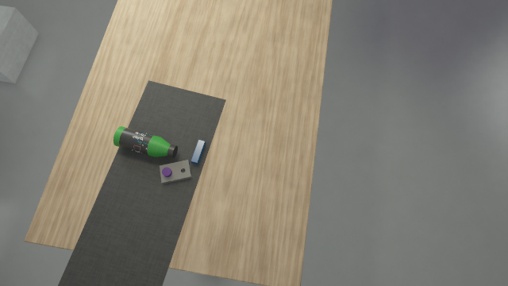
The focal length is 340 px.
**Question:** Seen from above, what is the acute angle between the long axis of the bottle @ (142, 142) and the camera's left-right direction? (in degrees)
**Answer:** 16

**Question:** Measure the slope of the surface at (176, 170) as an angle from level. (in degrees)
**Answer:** 2

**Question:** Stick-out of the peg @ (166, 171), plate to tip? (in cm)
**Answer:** 1

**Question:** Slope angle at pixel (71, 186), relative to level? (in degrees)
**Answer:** 0

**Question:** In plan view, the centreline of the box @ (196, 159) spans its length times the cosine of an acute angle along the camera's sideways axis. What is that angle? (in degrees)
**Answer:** 74

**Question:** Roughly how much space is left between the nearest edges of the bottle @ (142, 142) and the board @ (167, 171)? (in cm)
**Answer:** 1

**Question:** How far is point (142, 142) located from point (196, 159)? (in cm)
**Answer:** 13

